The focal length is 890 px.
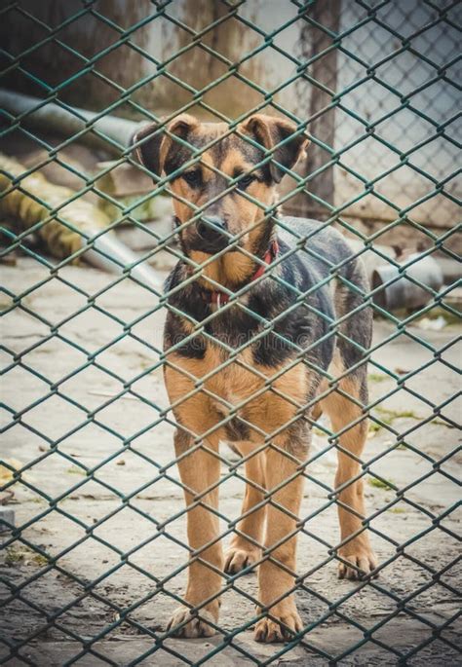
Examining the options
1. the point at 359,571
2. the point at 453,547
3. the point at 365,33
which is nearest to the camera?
the point at 359,571

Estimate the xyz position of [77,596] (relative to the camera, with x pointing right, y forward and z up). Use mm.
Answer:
(-551, 3180, -944)

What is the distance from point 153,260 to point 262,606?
6.76 m

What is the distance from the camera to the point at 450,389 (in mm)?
5773

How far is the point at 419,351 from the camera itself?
6633 millimetres

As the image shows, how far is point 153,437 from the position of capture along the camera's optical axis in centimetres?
506

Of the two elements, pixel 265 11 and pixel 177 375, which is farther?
pixel 265 11

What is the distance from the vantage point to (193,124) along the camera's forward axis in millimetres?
3324

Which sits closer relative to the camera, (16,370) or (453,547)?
(453,547)

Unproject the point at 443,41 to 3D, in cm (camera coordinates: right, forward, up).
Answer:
(205, 854, 282)

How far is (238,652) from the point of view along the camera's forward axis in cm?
279

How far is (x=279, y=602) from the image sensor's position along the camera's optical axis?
2770 millimetres

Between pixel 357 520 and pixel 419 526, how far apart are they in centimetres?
44

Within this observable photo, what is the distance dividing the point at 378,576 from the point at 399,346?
3.39 metres

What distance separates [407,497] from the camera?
14.4 ft

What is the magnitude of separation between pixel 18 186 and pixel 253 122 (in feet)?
4.31

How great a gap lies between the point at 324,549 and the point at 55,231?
6.22 metres

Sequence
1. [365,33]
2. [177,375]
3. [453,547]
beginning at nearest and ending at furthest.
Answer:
[177,375]
[453,547]
[365,33]

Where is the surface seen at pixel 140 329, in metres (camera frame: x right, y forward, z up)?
(-0.71, 6.95, 0.03)

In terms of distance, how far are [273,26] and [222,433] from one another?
23.6ft

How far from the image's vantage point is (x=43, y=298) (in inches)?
303

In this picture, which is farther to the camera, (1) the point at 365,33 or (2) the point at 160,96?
(2) the point at 160,96

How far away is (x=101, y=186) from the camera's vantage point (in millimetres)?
9445
